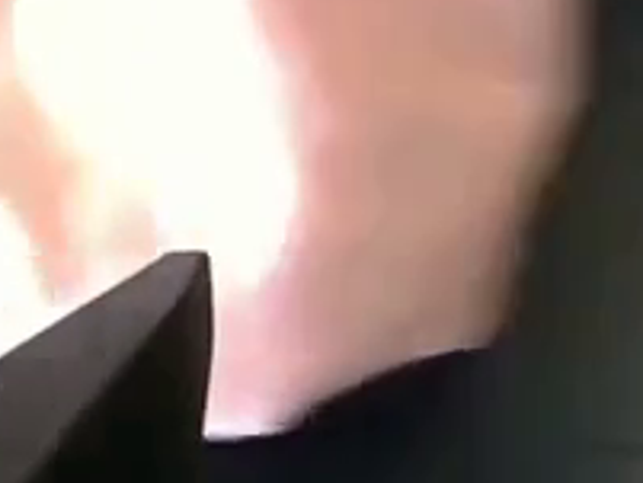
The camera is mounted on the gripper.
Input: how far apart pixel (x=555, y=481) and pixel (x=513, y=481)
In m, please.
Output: Roughly 0.006 m.
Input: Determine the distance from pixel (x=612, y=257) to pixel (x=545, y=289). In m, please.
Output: Roughly 0.012 m.
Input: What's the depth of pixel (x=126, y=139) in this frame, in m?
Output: Roughly 0.140 m.
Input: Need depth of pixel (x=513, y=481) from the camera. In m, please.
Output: Roughly 0.154 m.
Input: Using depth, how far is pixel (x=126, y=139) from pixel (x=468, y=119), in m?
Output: Roughly 0.046 m.
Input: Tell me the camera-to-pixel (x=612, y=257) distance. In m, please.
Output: Roughly 0.165 m.
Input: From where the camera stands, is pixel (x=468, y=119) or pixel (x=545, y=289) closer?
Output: Pixel (x=468, y=119).
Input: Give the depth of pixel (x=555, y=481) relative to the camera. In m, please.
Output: Roughly 0.153 m.
